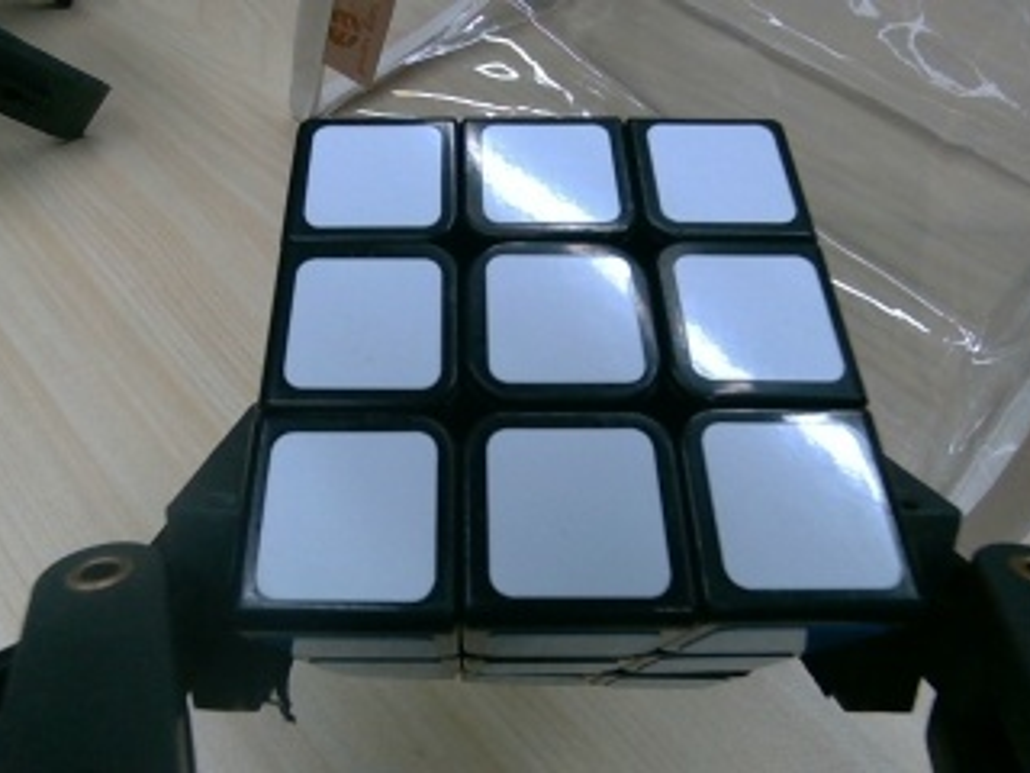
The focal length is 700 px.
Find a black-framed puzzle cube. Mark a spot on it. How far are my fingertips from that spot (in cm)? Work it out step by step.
Where the fingertips would meet: at (521, 426), depth ≈ 11.2 cm
Black-framed puzzle cube: at (564, 497), depth ≈ 6.7 cm
Forward = object depth − fingertip depth = 6.7 − 11.2 = -4.5 cm
Right of the fingertips ≈ 0.1 cm
Down from the fingertips ≈ 0.4 cm
Total distance = √(forward² + right² + down²) = √((-4.5)² + 0.1² + 0.4²) = 4.5 cm
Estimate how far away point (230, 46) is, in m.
0.28
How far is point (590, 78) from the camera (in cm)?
28.6
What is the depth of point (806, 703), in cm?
15.7
